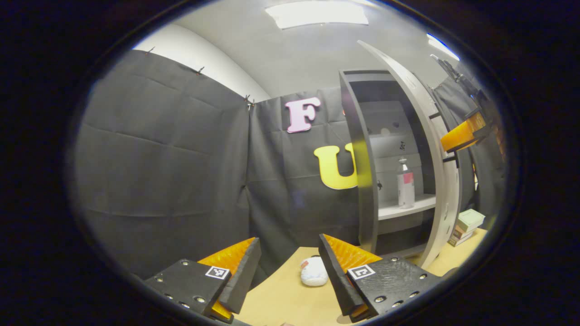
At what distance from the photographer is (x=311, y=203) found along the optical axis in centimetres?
93.4

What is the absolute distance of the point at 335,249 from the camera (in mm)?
104

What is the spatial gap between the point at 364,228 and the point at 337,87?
1272 millimetres

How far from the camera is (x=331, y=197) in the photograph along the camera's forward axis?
2.936ft

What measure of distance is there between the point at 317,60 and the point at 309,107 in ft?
5.311

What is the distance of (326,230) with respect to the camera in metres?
0.864

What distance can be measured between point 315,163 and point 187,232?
3.113 feet

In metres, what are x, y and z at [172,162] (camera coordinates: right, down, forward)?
(-0.625, -0.012, 0.597)

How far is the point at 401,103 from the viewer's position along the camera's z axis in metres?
0.628

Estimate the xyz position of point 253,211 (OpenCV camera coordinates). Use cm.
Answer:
(-26.7, 40.4, 103.4)

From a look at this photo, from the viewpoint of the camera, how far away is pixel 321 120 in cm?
105.7

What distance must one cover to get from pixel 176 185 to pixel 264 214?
65.9 centimetres

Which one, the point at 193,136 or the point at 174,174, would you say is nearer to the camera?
the point at 174,174

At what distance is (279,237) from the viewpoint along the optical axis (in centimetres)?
96.8

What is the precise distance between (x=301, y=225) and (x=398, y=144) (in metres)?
0.861

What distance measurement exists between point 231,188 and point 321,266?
802 mm

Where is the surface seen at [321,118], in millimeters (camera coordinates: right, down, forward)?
(255, -408, 1060)

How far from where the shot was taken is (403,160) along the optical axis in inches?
16.30

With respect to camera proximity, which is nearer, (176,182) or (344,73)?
(344,73)

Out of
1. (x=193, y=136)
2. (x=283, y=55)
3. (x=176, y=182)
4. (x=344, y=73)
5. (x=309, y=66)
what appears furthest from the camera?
(x=309, y=66)

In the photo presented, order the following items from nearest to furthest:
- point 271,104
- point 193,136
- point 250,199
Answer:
1. point 193,136
2. point 250,199
3. point 271,104

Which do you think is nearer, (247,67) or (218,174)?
(218,174)

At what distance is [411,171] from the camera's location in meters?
0.385
